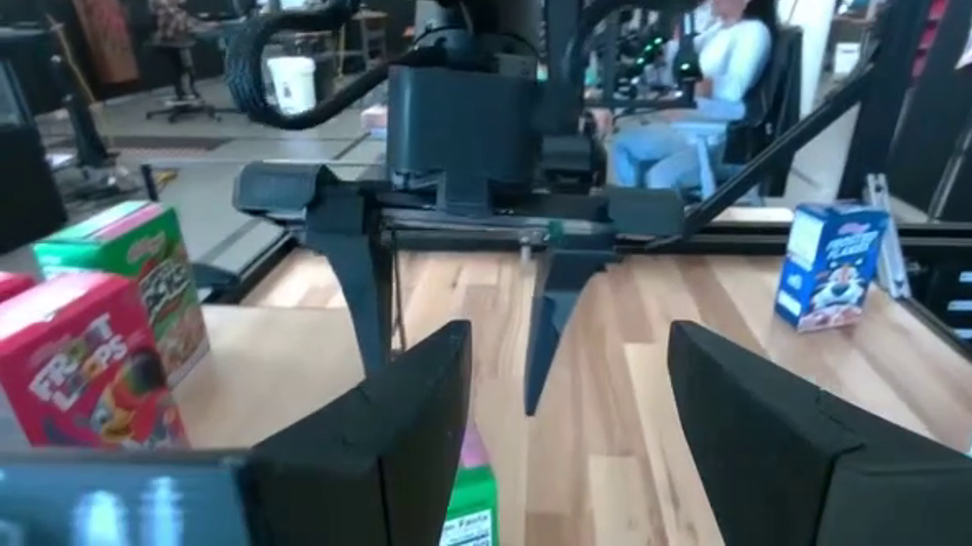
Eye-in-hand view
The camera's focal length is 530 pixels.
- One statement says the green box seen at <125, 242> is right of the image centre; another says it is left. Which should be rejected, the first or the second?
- the first
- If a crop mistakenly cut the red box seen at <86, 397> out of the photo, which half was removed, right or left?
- left
